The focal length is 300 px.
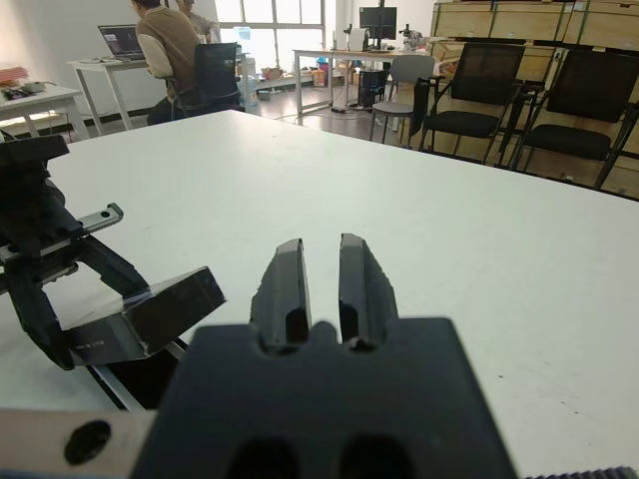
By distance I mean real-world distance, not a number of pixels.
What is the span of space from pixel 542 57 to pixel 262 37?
3385 millimetres

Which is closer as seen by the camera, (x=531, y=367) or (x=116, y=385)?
(x=116, y=385)

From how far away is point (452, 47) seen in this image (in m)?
2.274

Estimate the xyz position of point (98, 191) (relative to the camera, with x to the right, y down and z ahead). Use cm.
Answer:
(-34.3, -9.6, 43.6)

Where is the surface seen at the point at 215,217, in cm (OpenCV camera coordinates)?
(-14.6, -4.9, 37.6)

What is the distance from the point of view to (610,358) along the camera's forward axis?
0.698ft

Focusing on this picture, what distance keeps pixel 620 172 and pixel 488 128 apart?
84.8 cm

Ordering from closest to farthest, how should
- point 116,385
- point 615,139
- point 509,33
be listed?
point 116,385 → point 615,139 → point 509,33

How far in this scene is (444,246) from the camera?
32.6 cm

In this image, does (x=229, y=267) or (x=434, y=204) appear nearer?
(x=229, y=267)

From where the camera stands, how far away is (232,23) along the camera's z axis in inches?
139.26

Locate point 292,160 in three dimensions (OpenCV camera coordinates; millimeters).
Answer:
(-71, -180, 554)

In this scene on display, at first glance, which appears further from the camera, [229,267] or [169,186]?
[169,186]

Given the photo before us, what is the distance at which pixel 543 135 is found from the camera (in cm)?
171.0

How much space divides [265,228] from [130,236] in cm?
15.2

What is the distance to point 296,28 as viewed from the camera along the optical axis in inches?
161.63

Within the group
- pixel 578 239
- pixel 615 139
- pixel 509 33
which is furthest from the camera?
pixel 509 33

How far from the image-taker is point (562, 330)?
0.235 m

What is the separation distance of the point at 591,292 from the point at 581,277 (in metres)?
0.021

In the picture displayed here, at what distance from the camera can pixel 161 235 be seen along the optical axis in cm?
34.1

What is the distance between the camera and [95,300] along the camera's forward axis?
0.255 metres

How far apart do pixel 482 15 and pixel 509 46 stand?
1.257 ft

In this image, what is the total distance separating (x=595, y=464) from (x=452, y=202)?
0.320m
